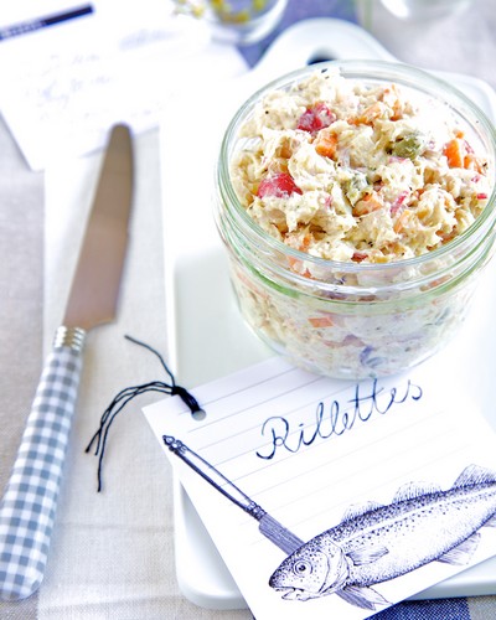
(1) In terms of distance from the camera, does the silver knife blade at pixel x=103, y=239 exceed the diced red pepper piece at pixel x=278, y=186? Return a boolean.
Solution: true
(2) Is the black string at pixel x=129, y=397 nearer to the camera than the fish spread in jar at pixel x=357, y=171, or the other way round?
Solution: the fish spread in jar
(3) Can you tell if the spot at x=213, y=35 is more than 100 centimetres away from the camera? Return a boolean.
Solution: false
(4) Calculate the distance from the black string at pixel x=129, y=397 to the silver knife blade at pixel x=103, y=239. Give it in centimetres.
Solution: 7.3 centimetres
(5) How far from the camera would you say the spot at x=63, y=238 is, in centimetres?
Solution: 48.9 centimetres
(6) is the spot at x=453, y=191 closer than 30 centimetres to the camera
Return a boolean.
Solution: false
